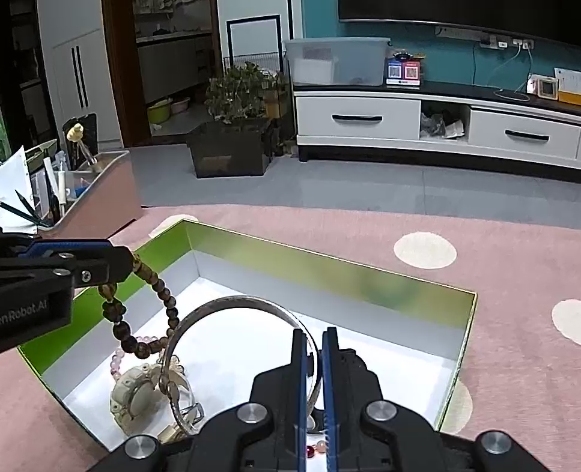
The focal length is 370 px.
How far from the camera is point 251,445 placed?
72 millimetres

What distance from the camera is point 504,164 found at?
5.187 feet

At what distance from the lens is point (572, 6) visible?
3.924ft

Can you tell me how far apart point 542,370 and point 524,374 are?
1.8cm

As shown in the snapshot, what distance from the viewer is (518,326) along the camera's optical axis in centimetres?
28.1

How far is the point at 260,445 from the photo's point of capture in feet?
0.236

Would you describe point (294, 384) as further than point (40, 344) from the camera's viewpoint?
No

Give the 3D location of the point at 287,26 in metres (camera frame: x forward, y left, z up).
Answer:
(1.779, 0.033, 1.139)

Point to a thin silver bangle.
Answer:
[226,312]

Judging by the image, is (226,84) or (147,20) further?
(147,20)

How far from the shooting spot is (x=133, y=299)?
0.315 metres

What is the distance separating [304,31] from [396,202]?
1.099 m

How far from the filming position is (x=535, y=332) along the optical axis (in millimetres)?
271

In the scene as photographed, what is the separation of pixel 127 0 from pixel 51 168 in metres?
2.501

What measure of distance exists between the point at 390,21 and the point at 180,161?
1.409 m

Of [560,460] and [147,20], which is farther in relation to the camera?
[147,20]

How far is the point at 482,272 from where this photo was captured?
35.2 cm

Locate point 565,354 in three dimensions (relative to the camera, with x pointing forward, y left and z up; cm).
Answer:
(24.3, -23.6, -10.2)
